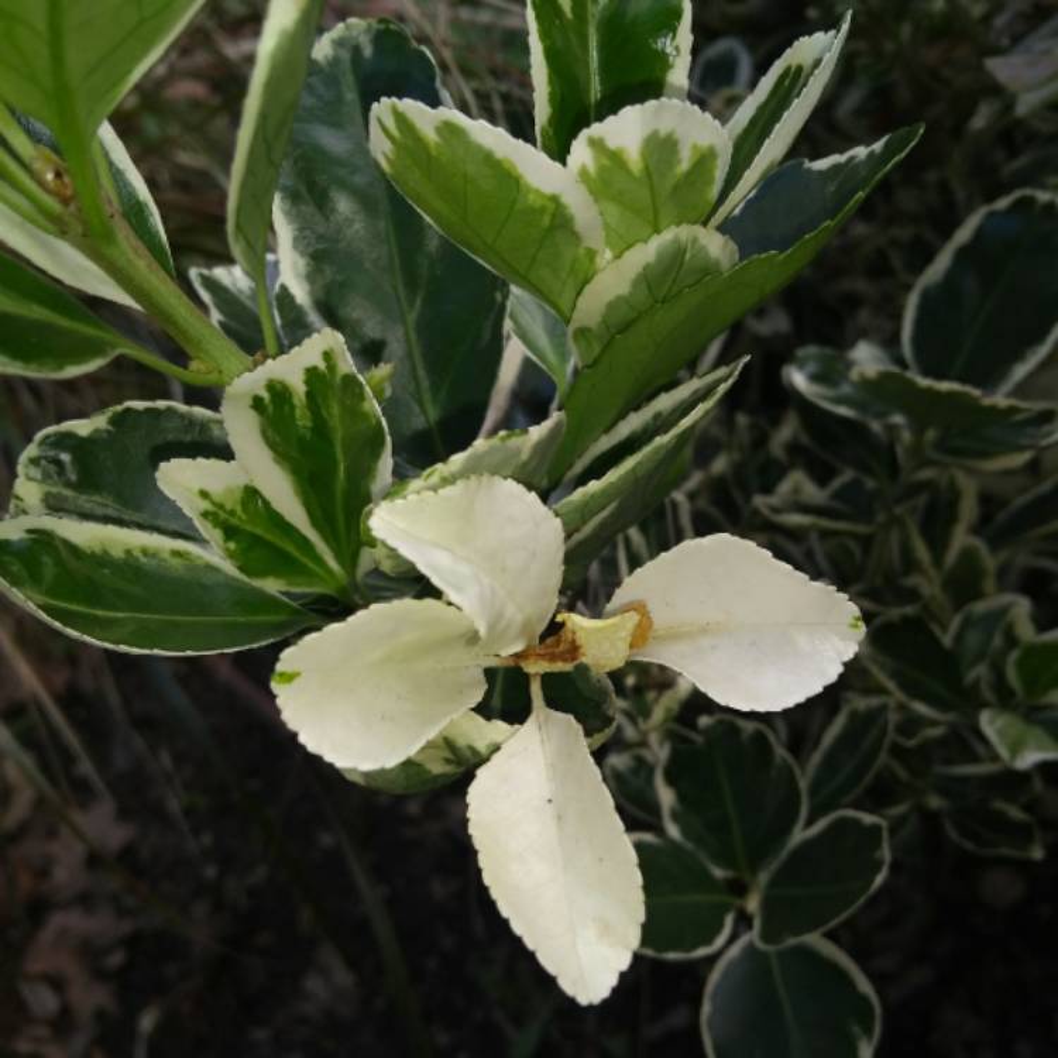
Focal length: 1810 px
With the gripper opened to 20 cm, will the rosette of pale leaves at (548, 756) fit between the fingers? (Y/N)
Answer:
Y
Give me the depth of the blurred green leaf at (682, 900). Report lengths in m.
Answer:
0.503 m
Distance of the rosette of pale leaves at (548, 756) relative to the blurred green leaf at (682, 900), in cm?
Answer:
20.3 cm
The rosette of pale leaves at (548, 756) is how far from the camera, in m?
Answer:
0.315 m
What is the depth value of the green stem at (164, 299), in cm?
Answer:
33.2 cm
